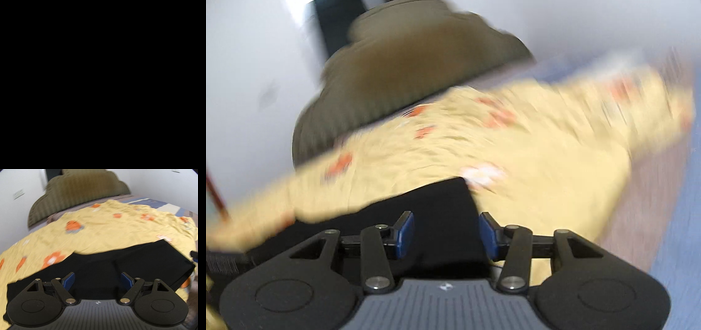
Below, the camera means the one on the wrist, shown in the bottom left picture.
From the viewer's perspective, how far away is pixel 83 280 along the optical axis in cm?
19.4

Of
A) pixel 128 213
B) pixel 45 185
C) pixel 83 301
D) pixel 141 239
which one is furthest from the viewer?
pixel 45 185

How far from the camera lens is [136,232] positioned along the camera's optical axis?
34.9 cm

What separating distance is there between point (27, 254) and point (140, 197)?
70.37 inches

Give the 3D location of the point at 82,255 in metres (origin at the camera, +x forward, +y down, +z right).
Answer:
(0.267, 0.011, -0.045)

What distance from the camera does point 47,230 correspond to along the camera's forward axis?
54.9 cm

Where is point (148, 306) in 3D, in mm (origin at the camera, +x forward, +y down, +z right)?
(50, 39, 35)

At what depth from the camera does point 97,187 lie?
1.331 m

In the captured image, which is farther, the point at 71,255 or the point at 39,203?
the point at 39,203

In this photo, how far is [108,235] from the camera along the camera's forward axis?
1.206ft

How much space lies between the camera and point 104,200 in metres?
1.323

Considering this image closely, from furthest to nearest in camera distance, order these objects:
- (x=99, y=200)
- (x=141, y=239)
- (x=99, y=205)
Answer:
1. (x=99, y=200)
2. (x=99, y=205)
3. (x=141, y=239)

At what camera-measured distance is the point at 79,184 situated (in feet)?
3.736

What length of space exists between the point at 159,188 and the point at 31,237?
7.077 feet

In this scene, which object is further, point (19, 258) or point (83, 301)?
point (19, 258)

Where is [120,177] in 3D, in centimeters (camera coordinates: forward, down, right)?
(148.1, -159.9, 48.5)

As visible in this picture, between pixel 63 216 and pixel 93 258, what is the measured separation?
669mm

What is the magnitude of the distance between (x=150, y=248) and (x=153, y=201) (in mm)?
1260

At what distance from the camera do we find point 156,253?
0.733 ft

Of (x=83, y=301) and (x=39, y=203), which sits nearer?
(x=83, y=301)

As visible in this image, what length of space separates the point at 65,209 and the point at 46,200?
327 millimetres

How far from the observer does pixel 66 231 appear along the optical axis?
0.458 meters

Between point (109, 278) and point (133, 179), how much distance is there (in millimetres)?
2331
